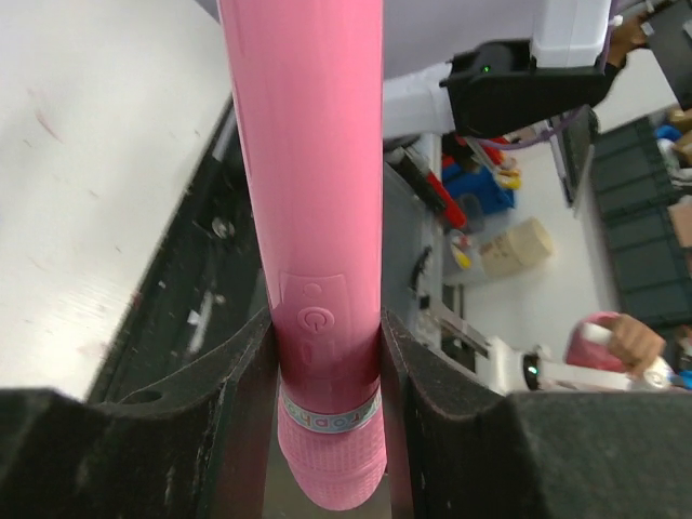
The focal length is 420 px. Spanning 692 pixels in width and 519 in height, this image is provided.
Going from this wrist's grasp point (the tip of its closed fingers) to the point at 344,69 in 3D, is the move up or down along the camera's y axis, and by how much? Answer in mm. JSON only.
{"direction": "up", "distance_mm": 55}

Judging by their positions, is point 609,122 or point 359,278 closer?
point 359,278

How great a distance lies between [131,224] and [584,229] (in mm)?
2363

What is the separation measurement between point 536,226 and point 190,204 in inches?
85.60

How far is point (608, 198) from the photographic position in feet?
7.314

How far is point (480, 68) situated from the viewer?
1.282 feet

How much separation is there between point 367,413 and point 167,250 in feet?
1.449

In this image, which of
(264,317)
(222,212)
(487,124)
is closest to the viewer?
(264,317)

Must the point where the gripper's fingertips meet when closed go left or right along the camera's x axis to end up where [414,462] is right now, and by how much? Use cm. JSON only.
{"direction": "right", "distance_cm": 1.6}

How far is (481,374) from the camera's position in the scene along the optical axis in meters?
0.997

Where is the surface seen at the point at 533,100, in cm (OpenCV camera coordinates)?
(16.8, -15.0, 38.2)

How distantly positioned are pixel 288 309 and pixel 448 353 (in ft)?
2.986

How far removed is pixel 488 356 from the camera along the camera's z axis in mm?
1010

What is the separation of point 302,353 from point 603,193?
2.577 m

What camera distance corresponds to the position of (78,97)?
47.8 centimetres

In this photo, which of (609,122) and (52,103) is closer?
(52,103)

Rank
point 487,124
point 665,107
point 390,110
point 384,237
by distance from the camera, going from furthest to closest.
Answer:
point 665,107 > point 384,237 > point 390,110 > point 487,124

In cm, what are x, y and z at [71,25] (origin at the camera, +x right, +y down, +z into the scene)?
(-32.8, -28.4, 49.7)

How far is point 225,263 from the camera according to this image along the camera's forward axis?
56.5 cm

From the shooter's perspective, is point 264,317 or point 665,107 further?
point 665,107

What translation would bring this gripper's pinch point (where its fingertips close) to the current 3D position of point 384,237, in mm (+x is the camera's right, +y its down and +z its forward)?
(79, -74, 716)

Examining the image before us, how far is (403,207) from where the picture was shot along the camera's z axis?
957 millimetres

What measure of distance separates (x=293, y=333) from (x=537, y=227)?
246.7 centimetres

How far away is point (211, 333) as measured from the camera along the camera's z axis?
52.2cm

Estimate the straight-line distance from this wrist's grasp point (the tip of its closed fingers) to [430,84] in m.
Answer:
0.345

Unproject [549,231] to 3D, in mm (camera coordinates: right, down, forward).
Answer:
(1154, -188, 2419)

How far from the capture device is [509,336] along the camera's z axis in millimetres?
2337
